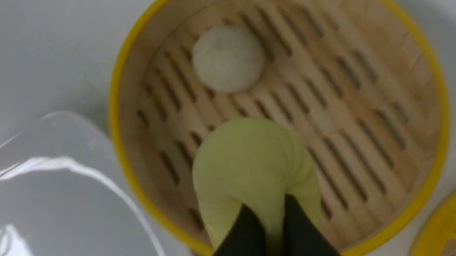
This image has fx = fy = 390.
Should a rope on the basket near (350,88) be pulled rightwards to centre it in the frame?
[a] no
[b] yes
[a] no
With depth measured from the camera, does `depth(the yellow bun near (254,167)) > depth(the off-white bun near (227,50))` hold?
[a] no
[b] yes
[a] no
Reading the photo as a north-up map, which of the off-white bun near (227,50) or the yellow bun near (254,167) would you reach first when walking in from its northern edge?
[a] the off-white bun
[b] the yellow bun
[a] the off-white bun
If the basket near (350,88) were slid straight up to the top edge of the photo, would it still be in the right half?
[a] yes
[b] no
[a] yes
